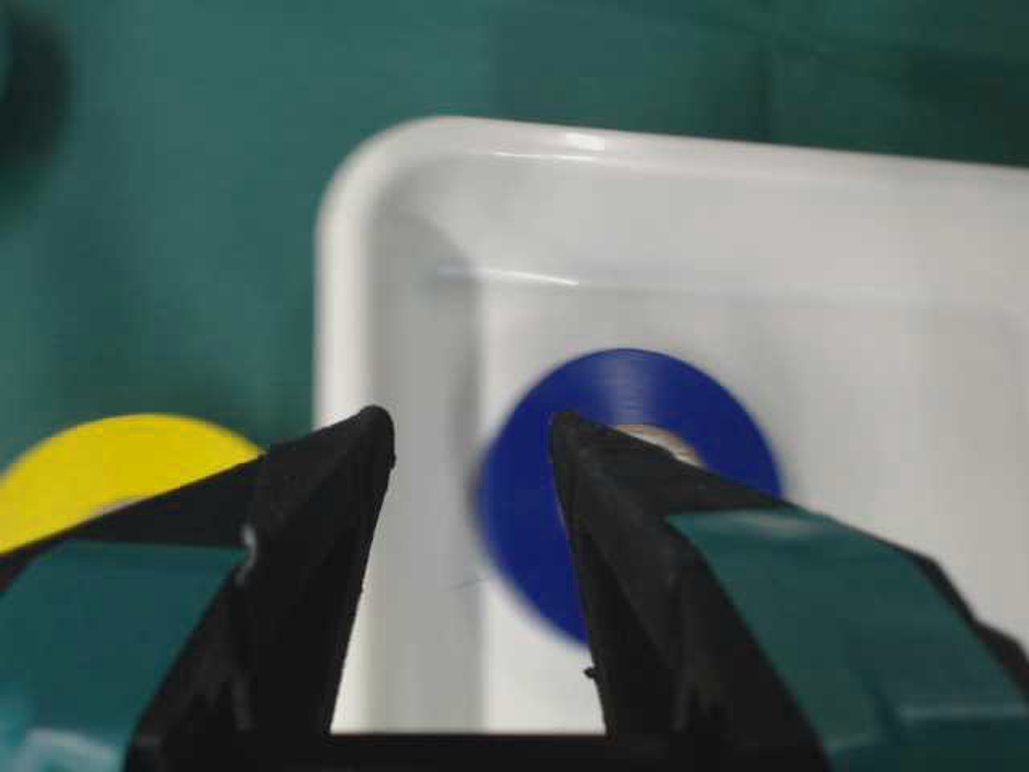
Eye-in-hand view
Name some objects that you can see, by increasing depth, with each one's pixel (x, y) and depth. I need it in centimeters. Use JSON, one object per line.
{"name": "yellow round object", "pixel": [82, 472], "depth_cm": 23.0}
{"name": "blue tape roll", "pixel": [518, 510], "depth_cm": 24.8}
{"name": "white plastic tray", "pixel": [869, 314], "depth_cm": 29.4}

